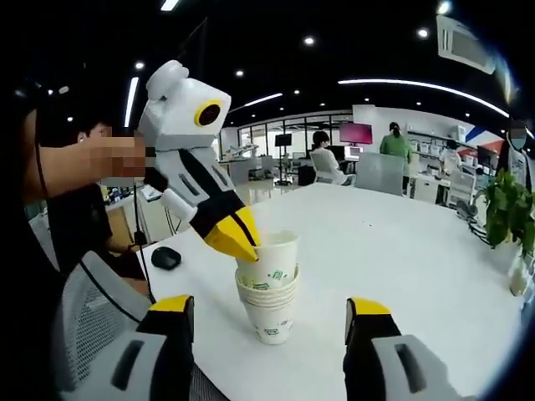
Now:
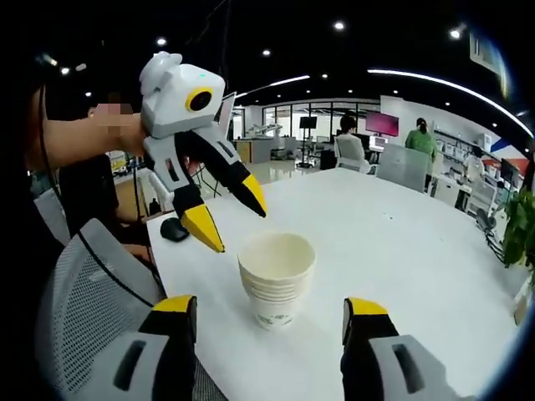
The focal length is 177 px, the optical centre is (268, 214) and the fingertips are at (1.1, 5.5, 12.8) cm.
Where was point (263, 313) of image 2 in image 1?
[261, 323]
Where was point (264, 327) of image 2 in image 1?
[263, 337]
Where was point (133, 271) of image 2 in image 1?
[132, 300]
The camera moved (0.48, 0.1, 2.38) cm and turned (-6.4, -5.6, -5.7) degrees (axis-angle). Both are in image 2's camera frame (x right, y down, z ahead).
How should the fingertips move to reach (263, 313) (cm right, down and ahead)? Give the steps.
Same point in image 1: (261, 323)
Lens distortion: too large to triangulate
Estimated depth ~ 16.8 cm
Right of the camera ~ -0.5 cm
Down from the camera ~ 10.6 cm
From the fingertips = (right, down, depth) - fingertips = (-0.5, 10.6, 16.8) - (1.1, 5.5, 12.8) = (-1.6, 5.1, 4.0) cm
Between the fingers? no
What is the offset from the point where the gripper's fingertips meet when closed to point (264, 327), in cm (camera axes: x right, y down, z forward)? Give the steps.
Same point in image 1: (263, 337)
Lens distortion: too large to triangulate
Estimated depth ~ 19.6 cm
Right of the camera ~ -0.5 cm
Down from the camera ~ 14.6 cm
From the fingertips = (right, down, depth) - fingertips = (-0.5, 14.6, 19.6) - (1.1, 5.5, 12.8) = (-1.6, 9.1, 6.8) cm
Between the fingers? no
